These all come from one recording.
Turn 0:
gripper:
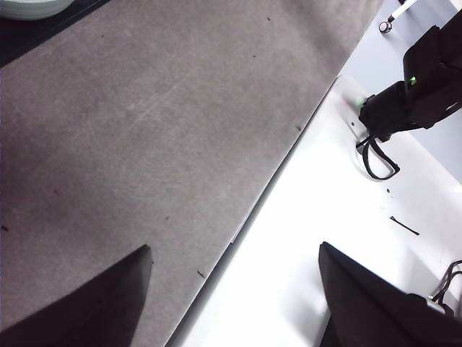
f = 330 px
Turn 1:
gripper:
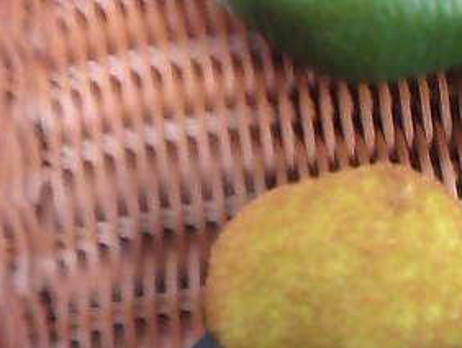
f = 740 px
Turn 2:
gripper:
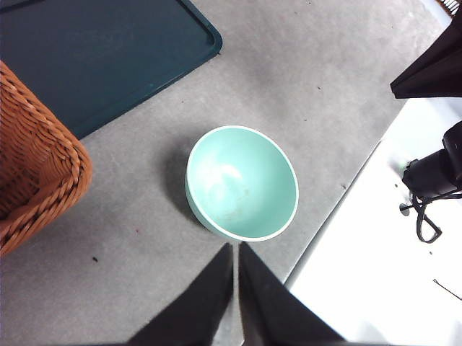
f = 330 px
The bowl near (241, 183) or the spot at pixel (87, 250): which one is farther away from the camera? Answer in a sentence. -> Measured from the camera, the farther of the bowl near (241, 183) and the spot at pixel (87, 250) is the bowl near (241, 183).
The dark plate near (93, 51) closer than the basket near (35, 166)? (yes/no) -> No.
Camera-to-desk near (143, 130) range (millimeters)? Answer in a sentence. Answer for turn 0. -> Judging by eye, the desk near (143, 130) is 313 mm from the camera.
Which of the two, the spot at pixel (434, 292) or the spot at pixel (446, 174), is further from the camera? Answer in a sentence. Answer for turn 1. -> Of the spot at pixel (434, 292) and the spot at pixel (446, 174), the camera is farther from the spot at pixel (446, 174).
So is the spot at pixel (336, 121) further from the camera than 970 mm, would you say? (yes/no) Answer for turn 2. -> No.
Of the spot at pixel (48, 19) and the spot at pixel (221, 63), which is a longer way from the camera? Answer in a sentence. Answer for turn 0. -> Looking at the spot at pixel (48, 19) and the spot at pixel (221, 63), the one further back is the spot at pixel (221, 63).
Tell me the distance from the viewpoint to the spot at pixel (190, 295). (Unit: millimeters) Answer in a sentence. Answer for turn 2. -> The distance from the camera to the spot at pixel (190, 295) is 84 mm.
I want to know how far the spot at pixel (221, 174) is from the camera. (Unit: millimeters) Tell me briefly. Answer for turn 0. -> The depth of the spot at pixel (221, 174) is 340 mm.
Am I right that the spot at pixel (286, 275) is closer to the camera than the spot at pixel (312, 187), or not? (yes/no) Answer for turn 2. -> Yes.
